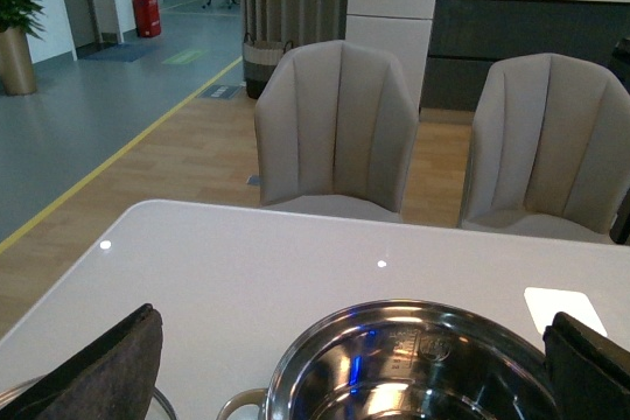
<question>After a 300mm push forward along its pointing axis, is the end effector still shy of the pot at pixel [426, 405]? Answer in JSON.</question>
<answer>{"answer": false}</answer>
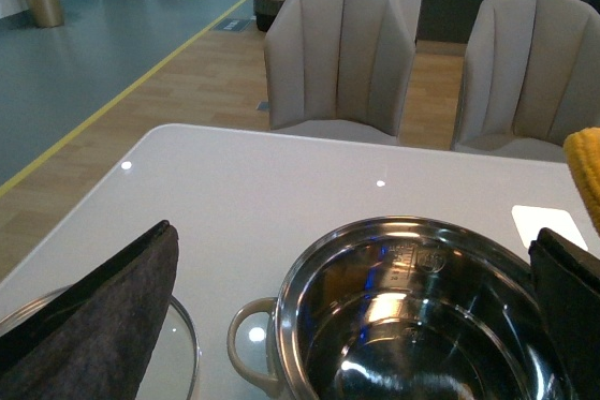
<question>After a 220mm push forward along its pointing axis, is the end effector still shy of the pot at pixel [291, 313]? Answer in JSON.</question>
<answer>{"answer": false}</answer>
